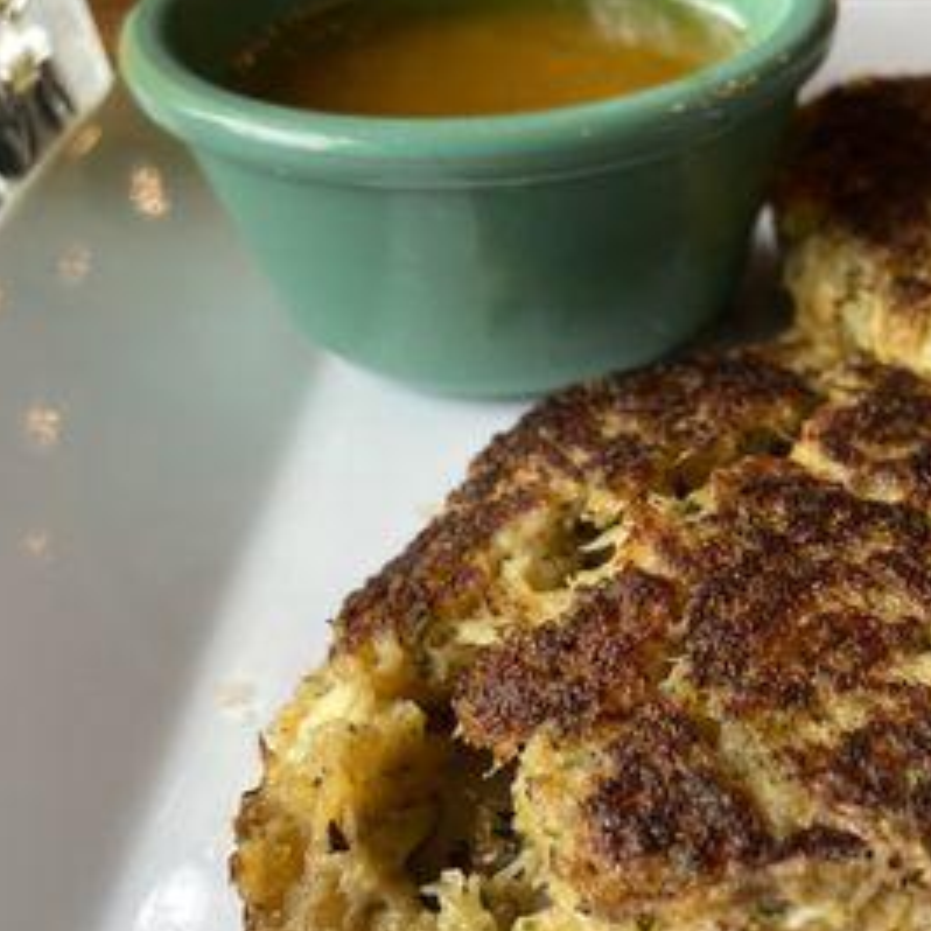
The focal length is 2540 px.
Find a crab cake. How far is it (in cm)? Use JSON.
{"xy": [803, 722], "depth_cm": 21.1}
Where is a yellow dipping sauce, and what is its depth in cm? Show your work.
Location: (484, 47)
Edges: (232, 68), (736, 29)
Size in pixels = sqrt((736 - 232)^2 + (68 - 29)^2) = 506 px
Real size ≈ 5.4 cm
Distance from the camera = focal length * real size / size in pixels = 2540 * 5.4 / 506 = 27.1 cm
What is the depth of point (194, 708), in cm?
23.9
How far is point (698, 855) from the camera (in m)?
0.20
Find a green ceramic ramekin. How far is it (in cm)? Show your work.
Location: (491, 187)
Edges: (162, 124), (778, 138)
Size in pixels = sqrt((778 - 162)^2 + (138 - 124)^2) = 616 px
Real size ≈ 6.3 cm
Distance from the camera = focal length * real size / size in pixels = 2540 * 6.3 / 616 = 26.0 cm
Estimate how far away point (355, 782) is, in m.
0.22
